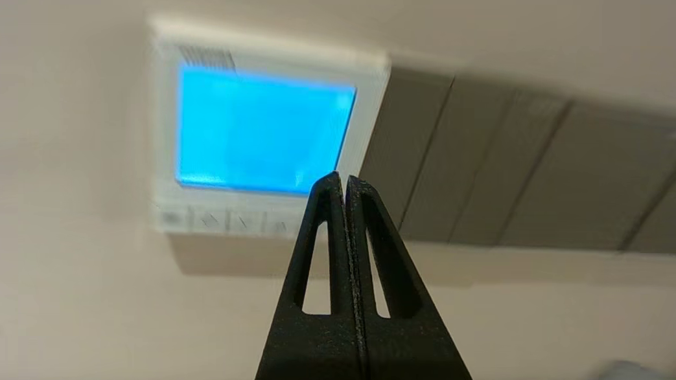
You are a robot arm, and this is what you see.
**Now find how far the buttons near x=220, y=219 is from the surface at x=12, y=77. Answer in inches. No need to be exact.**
about 4 in

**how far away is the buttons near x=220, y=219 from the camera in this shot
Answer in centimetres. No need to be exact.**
about 18 cm

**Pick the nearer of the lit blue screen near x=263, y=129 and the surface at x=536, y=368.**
the lit blue screen near x=263, y=129

